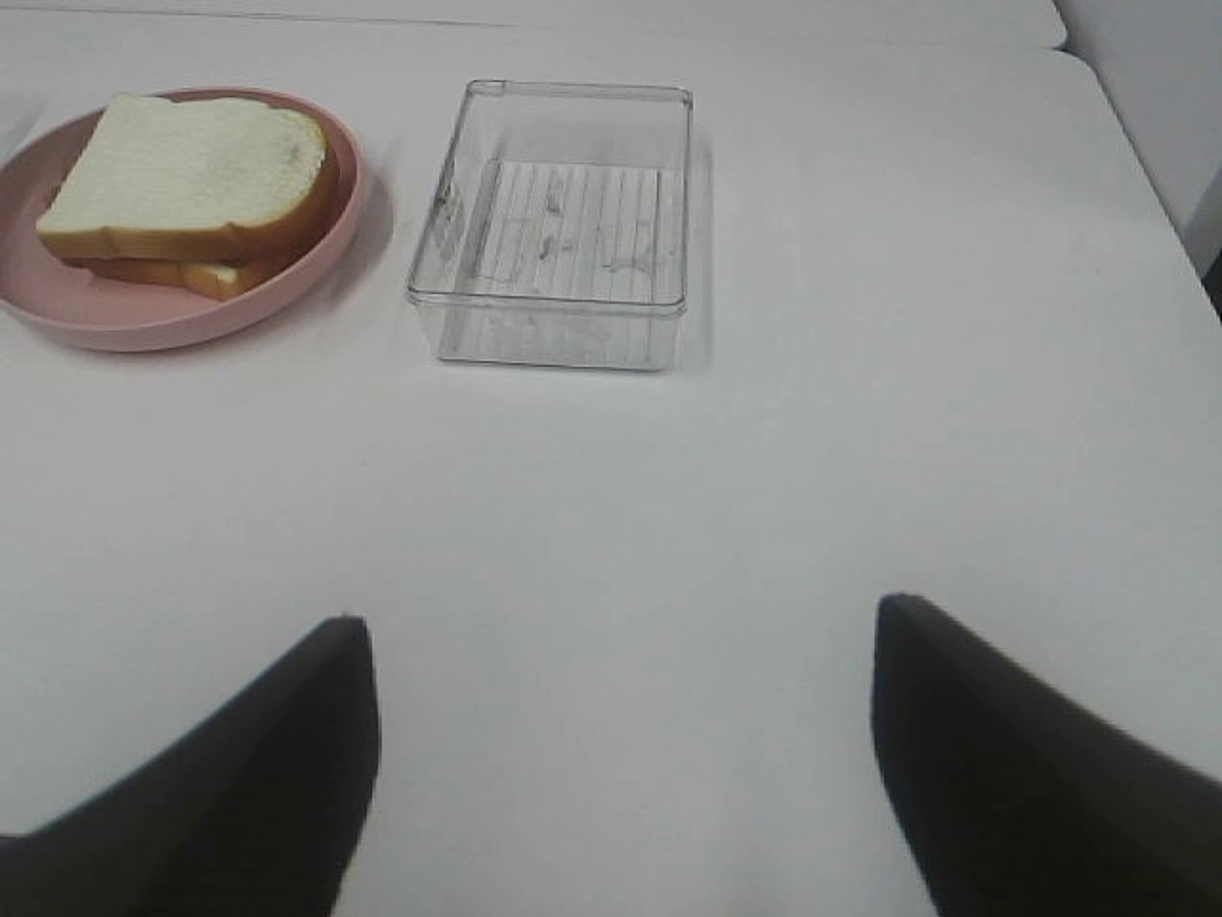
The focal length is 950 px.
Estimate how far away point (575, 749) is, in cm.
34.9
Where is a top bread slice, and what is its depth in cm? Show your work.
Position in the image: (210, 180)
Edges: (68, 176), (326, 181)
Size in pixels = √((326 − 68)² + (181 − 176)²) = 258 px
Real size ≈ 13.1 cm
Depth = focal length × real size ÷ size in pixels = 950 × 13.1 ÷ 258 = 48.2 cm
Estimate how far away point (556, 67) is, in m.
0.657
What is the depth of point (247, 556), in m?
0.403
